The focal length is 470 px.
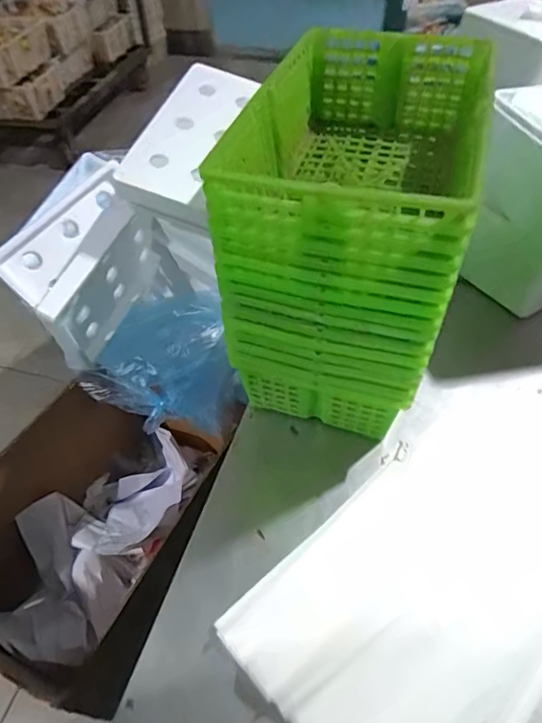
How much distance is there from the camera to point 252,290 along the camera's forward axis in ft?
1.479

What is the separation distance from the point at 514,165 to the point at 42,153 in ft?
7.059

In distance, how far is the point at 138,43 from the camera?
7.577 ft

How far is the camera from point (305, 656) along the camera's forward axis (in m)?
0.439

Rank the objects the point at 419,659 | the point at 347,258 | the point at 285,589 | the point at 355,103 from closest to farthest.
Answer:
the point at 347,258 → the point at 419,659 → the point at 285,589 → the point at 355,103

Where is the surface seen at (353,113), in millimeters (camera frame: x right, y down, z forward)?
(103, -311, 597)

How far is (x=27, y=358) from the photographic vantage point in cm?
153.2

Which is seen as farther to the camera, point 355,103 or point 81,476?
point 81,476

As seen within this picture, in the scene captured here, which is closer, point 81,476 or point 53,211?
point 53,211

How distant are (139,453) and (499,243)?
90.0 cm

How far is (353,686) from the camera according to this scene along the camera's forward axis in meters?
0.418

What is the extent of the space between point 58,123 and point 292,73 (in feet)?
6.038

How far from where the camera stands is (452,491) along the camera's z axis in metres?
0.568

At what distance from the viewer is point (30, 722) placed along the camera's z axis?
1.018m

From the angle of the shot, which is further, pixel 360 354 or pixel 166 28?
pixel 166 28

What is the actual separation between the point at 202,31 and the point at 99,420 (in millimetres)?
2248

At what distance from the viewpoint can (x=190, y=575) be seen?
19.83 inches

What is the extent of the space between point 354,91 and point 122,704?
27.42 inches

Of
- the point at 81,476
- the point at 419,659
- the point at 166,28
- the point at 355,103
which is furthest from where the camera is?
the point at 166,28

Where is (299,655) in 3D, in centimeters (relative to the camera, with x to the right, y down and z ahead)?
(2.7, 27.2, 44.1)

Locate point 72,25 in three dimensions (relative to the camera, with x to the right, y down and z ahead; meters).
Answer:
(-0.835, -1.412, 1.997)

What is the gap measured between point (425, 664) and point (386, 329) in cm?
30.1

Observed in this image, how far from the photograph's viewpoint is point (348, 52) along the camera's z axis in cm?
54.8
